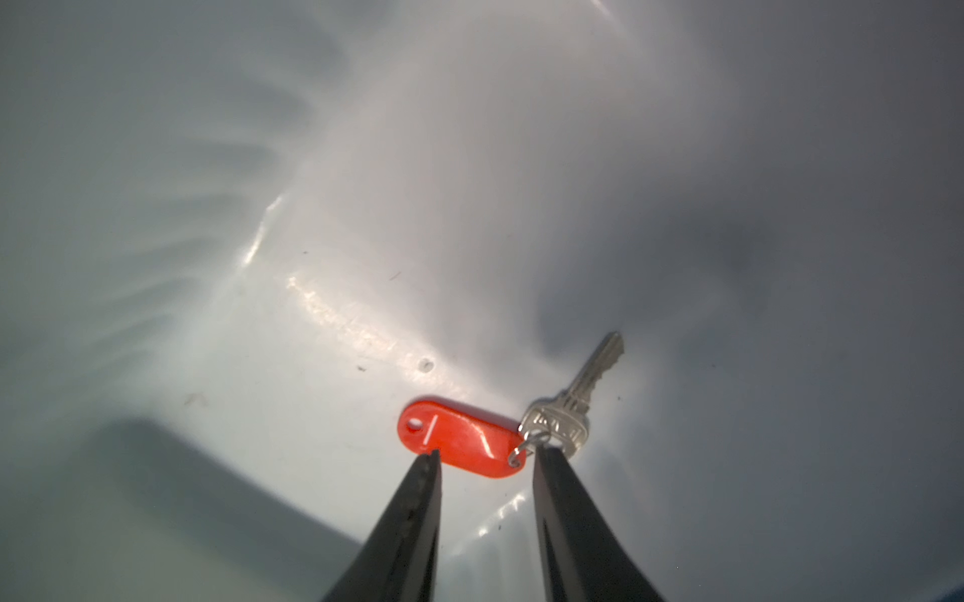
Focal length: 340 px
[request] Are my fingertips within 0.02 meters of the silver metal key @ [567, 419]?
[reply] no
